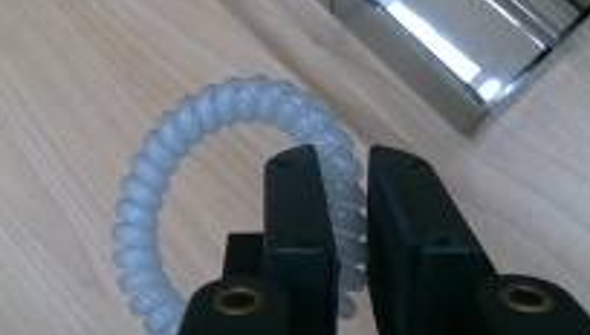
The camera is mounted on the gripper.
Where along the depth axis is the spot at pixel column 579, row 116, counting from the camera? -> 21.0 cm
Where along the depth axis is the spot at pixel column 122, row 38, counting from the camera? -> 22.9 cm
Where along the depth axis is the spot at pixel column 244, row 102, counting from the camera? -> 12.3 cm
Where along the depth axis is the spot at pixel column 82, row 203, counting from the camera? -> 21.7 cm
Where along the depth axis is the spot at pixel column 522, row 310, counting from the camera? -> 6.8 cm
Where along the depth axis is the spot at pixel column 446, row 111, counting from the camera? -> 21.1 cm
What is the distance between the camera and the spot at pixel column 481, row 177? -> 20.8 cm
How far is it from the spot at pixel column 122, row 38 over to the spot at pixel column 244, row 102? -> 12.4 cm
